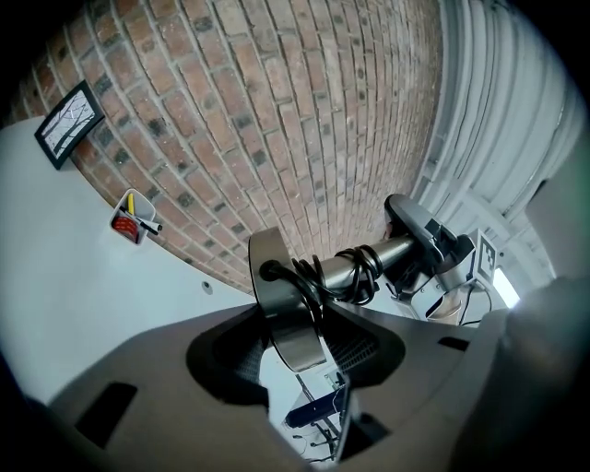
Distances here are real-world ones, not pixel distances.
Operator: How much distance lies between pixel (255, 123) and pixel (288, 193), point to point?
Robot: Close to 24.3 cm.
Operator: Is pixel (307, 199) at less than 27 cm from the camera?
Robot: no
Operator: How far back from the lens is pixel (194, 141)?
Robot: I'd estimate 23.8 cm.
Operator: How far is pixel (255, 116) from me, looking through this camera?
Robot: Pixel (255, 116) sits about 26.7 cm away.
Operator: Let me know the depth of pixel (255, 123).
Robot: Depth: 27.9 cm.
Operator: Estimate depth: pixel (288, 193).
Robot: The depth is 47.7 cm.
